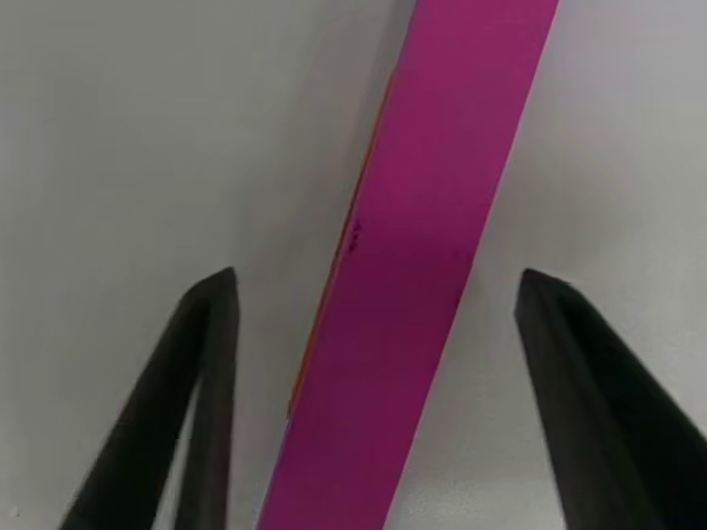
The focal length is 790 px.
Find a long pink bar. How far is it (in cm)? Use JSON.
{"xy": [461, 79], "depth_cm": 11.2}
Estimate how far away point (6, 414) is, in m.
0.134
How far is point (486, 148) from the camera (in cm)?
11.4
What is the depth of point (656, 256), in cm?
13.3
